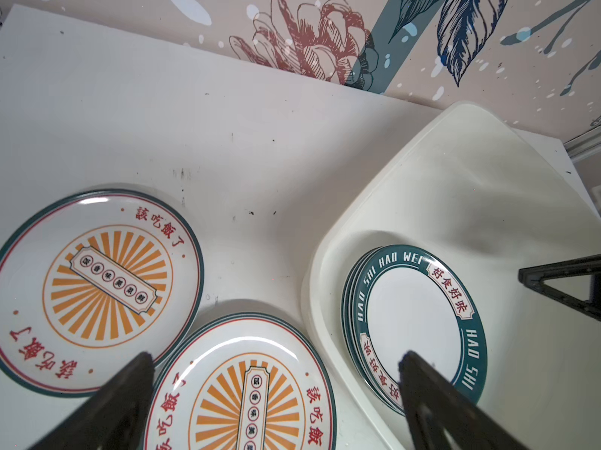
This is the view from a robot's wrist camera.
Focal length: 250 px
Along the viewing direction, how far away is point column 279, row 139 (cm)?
37.9 cm
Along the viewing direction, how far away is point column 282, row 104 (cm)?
40.4 cm
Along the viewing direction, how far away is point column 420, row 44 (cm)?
44.4 cm
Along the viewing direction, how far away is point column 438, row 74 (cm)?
50.1 cm
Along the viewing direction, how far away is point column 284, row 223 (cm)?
33.3 cm
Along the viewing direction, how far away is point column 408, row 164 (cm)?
44.5 cm
